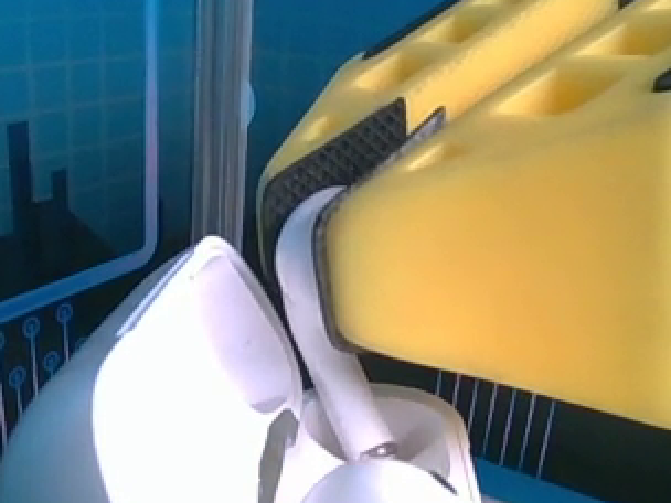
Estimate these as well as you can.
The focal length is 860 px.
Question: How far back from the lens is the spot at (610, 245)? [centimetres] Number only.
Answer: 7.8

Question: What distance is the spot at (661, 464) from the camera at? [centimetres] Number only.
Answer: 72.7

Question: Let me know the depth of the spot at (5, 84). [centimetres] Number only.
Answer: 63.9

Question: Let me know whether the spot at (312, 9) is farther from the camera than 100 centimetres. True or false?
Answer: False.

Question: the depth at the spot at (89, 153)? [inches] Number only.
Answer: 28.6

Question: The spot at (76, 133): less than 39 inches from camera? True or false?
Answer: True.

